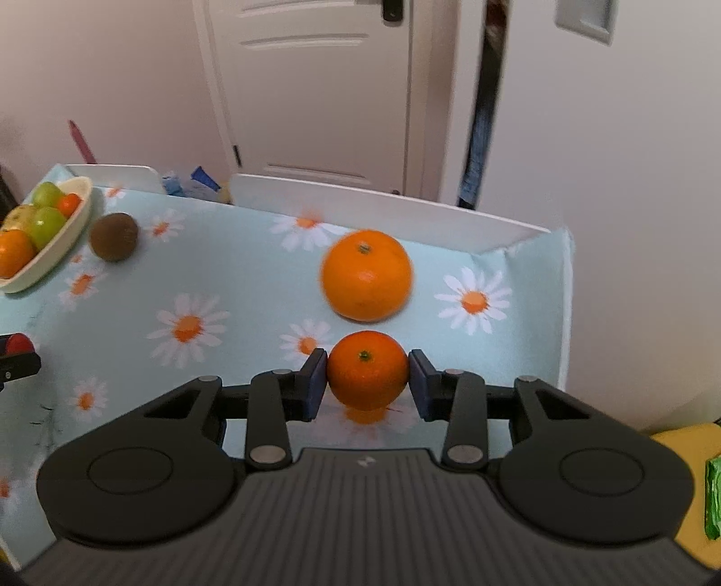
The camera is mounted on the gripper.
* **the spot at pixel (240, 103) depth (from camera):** 1176 millimetres.
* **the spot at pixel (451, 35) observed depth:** 780 millimetres.
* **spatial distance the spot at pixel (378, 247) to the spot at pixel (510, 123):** 156 millimetres.
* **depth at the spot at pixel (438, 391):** 98 millimetres.
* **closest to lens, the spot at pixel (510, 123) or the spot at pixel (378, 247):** The spot at pixel (378, 247).
